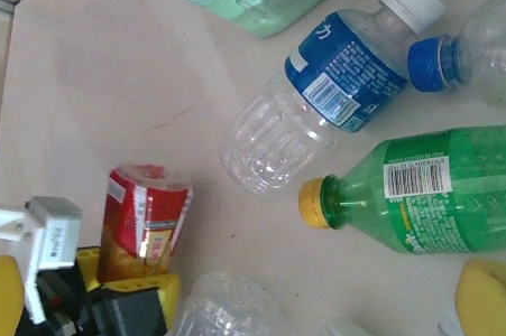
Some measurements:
Laterally, the blue label at x=339, y=76 lies away from the gripper tips by 0.056 m right.
Laterally, the green bottle at x=476, y=189 lies away from the gripper tips by 0.102 m right.
Laterally, the blue cap at x=423, y=55 lies away from the gripper tips by 0.099 m right.
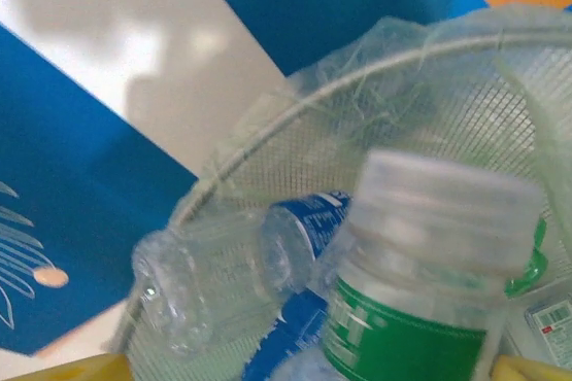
Laterally, the deeper green label at x=416, y=361 lies away from the gripper tips by 0.028 m right.
